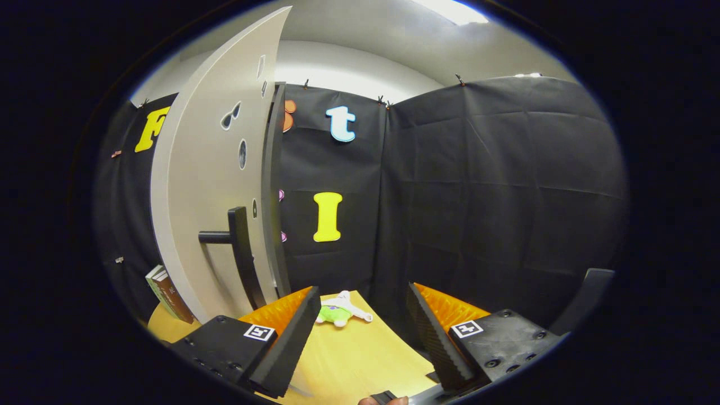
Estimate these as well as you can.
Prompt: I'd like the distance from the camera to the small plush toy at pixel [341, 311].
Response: 26.7 inches

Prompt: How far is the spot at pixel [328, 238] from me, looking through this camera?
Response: 45.7 inches

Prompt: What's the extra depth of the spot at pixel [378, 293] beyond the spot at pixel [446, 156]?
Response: 20.4 inches

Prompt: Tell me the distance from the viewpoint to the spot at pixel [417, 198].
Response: 40.3 inches

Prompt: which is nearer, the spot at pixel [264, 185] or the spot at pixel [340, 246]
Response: the spot at pixel [264, 185]

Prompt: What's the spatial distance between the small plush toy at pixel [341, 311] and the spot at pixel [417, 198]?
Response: 30.7 inches

